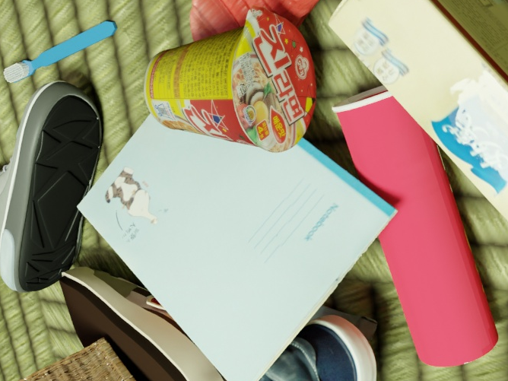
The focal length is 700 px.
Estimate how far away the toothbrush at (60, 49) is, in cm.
71.4
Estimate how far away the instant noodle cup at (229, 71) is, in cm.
55.0
